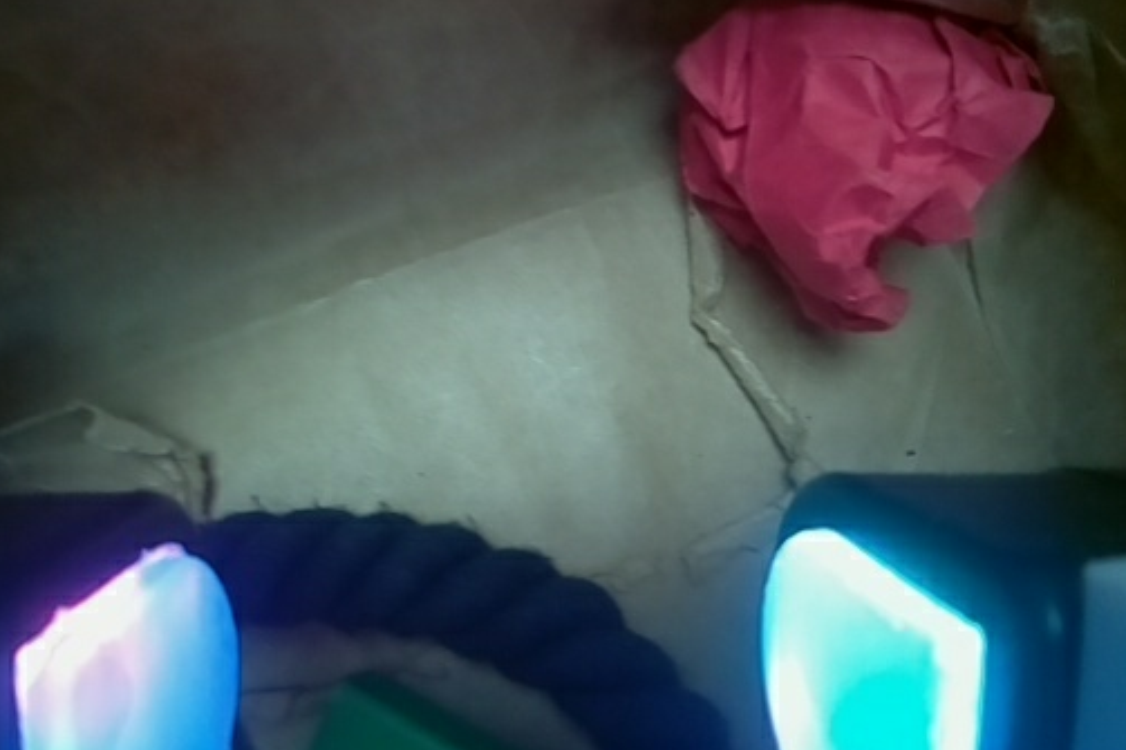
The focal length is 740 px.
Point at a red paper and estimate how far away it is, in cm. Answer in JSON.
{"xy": [847, 128], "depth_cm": 9.8}
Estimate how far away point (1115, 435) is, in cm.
13.2
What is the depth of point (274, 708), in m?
0.109
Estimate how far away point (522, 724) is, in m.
0.108
